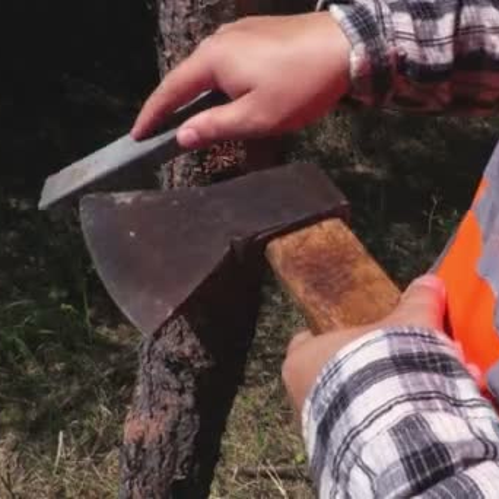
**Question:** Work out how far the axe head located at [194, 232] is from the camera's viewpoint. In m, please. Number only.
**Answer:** 0.941

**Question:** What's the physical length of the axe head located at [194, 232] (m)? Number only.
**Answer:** 0.155

